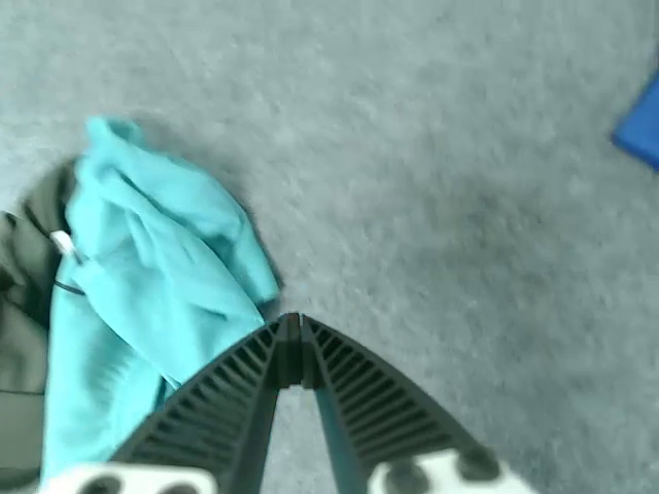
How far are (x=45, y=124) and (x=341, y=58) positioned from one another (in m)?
0.219

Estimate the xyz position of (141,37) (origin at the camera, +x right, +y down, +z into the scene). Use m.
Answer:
(-0.139, -0.155, 0.345)

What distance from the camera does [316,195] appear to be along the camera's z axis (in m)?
0.305

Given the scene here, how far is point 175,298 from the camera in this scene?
26.7 cm

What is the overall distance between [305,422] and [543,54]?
11.09 inches

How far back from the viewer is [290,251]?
0.300m

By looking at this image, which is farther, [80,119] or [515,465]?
[80,119]

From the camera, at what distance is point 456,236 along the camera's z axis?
0.291 meters

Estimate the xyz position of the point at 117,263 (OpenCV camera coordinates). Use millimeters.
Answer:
(-120, 9, 264)

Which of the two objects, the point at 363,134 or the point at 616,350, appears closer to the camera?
the point at 616,350

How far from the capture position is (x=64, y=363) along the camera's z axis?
26.2cm

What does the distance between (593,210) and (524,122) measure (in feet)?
0.228

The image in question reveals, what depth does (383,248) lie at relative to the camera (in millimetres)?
294

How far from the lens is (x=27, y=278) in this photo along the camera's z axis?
11.12 inches

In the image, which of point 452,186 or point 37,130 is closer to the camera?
point 452,186

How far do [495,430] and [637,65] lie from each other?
0.249 metres

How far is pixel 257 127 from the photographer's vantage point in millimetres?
320
